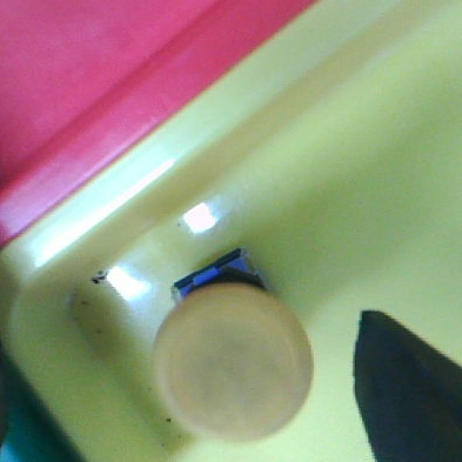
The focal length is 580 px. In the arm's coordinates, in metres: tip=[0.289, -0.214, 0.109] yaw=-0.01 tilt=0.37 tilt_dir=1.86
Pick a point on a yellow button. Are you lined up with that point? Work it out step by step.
Yellow button: at (233, 362)
Where the gripper would land: (198, 339)
Gap right in the picture ≈ 0.008 m
Gap up in the picture ≈ -0.005 m
Picture right, in the arm's axes = (cos(yaw), sin(yaw)) = (cos(-0.01), sin(-0.01)) = (1.000, -0.010)
Picture up, in the arm's axes = (-sin(yaw), cos(yaw)) = (0.010, 1.000)
Move = gap right · picture right + gap up · picture up = 0.008 · (1.000, -0.010) + (-0.005) · (0.010, 1.000) = (0.008, -0.005) m
Target = tip + move = (0.289, -0.214) + (0.008, -0.005) = (0.297, -0.219) m
Length of the move = √(0.008² + (-0.005)²) = 0.009 m
Lined up (within 0.02 m)? 0.009 < 0.02, so yes
